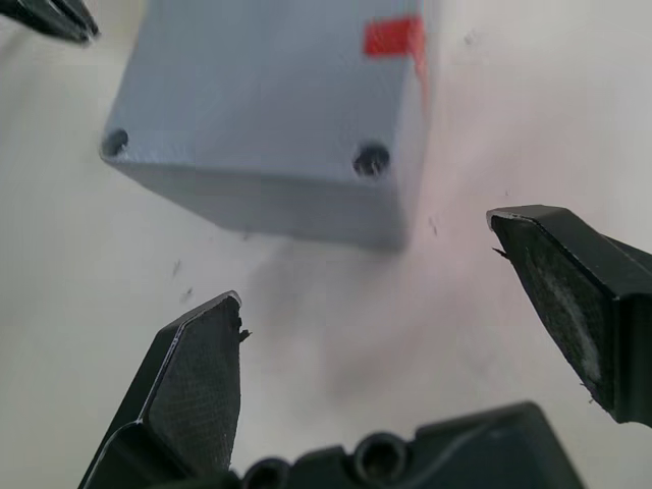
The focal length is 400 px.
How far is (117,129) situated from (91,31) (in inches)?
3.01

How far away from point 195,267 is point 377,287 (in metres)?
0.065

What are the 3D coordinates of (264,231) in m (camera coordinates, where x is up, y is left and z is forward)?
(0.002, 0.021, 0.132)

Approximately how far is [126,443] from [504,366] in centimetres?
9.1

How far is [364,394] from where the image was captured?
0.112m

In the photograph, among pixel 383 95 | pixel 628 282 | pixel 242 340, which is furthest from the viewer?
pixel 242 340

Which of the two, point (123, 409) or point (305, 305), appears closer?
point (123, 409)

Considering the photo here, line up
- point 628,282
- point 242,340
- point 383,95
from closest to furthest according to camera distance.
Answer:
point 628,282 → point 383,95 → point 242,340

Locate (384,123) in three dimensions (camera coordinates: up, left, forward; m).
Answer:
(0.024, -0.012, 0.082)

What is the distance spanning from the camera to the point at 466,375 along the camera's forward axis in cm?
10.9

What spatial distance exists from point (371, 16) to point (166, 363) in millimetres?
84

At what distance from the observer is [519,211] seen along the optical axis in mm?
90

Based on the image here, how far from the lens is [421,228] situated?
12.3cm

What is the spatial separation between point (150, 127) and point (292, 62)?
0.037 meters

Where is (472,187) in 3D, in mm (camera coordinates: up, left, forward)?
(15, -43, 121)

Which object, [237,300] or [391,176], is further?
[237,300]

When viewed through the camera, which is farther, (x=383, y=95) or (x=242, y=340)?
(x=242, y=340)

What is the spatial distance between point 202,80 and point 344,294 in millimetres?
71

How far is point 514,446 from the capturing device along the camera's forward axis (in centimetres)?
4.4

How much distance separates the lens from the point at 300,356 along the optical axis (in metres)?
0.117

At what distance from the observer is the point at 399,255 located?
0.403 ft

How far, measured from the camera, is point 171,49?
99 mm

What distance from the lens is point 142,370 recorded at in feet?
0.242
